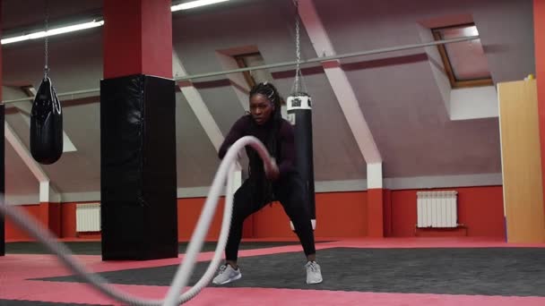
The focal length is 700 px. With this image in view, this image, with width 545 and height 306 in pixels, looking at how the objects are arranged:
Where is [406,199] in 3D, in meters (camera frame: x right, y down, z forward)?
(2.16, 0.74, 11.23)

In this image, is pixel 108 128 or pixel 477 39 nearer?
pixel 108 128

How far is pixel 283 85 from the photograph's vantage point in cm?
1082

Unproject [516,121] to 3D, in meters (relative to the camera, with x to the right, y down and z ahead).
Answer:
(2.92, -0.38, 8.36)

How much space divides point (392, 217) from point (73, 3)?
5.95 meters

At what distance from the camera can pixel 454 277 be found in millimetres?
4344

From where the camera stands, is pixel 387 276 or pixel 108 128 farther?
pixel 108 128

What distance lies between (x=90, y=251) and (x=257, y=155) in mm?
5425

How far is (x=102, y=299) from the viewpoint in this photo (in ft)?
11.9

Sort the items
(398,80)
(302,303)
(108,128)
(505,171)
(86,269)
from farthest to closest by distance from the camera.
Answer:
(398,80), (505,171), (108,128), (302,303), (86,269)

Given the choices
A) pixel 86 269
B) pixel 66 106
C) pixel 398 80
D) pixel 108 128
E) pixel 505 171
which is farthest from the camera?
pixel 66 106

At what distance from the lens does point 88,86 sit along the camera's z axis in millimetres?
12258

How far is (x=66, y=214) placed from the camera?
571 inches

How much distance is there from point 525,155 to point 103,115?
4896 millimetres

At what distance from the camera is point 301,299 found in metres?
3.49

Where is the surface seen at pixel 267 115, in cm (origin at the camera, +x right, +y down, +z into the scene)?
(-3, -22, 404)

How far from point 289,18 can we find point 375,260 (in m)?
4.92

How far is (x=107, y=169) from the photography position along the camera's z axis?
23.0 ft

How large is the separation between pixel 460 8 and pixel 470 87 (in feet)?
5.22

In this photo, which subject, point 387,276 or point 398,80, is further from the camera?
point 398,80

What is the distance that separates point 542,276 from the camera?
4.24 metres

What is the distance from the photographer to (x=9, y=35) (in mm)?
11461

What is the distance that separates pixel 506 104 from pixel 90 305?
636 centimetres
